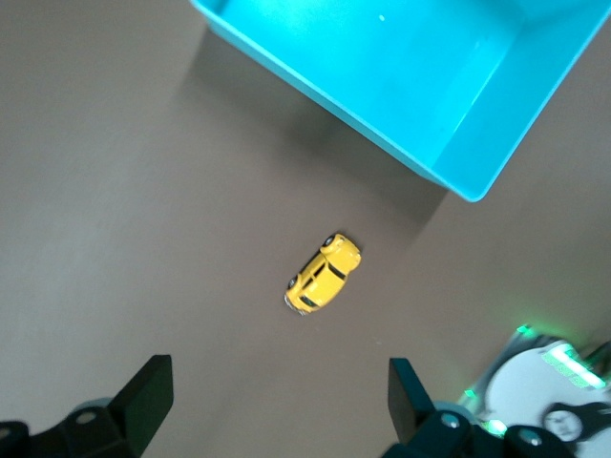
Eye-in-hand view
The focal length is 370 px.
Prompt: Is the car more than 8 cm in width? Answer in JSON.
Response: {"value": false}

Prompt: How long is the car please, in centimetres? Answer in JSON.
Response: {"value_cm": 11.3}

